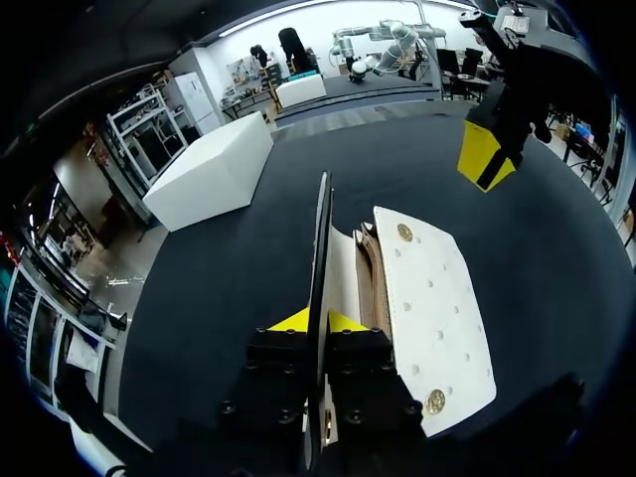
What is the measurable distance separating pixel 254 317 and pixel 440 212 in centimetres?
34.7

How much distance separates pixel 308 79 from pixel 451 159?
1309 mm

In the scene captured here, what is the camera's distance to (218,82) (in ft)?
13.03

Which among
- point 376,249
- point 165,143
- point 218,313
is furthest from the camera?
point 165,143

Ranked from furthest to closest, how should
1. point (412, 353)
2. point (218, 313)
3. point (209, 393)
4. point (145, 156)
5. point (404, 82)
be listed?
1. point (145, 156)
2. point (404, 82)
3. point (218, 313)
4. point (209, 393)
5. point (412, 353)

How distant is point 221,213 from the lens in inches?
19.61

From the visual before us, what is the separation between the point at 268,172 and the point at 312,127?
330 millimetres

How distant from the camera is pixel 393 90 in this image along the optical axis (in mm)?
990

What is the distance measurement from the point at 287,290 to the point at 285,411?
0.26m

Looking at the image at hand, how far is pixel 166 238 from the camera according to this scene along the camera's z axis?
530 mm

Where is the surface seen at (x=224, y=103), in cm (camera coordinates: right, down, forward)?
(-246.4, -351.1, 433.9)

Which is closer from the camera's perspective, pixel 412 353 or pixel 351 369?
pixel 351 369

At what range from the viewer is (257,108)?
4514 millimetres

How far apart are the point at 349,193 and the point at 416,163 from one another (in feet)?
0.61

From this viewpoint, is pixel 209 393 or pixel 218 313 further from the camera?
pixel 218 313

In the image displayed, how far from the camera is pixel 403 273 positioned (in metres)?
0.16

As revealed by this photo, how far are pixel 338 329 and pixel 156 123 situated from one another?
4648mm

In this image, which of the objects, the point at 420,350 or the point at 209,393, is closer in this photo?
the point at 420,350

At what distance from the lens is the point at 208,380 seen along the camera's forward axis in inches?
8.94

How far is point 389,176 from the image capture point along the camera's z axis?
0.42m

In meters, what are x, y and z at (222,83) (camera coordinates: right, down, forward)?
(-2.525, -4.049, 4.048)

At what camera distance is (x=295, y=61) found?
344.7 cm

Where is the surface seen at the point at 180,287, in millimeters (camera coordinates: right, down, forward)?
(-292, 108, 371)
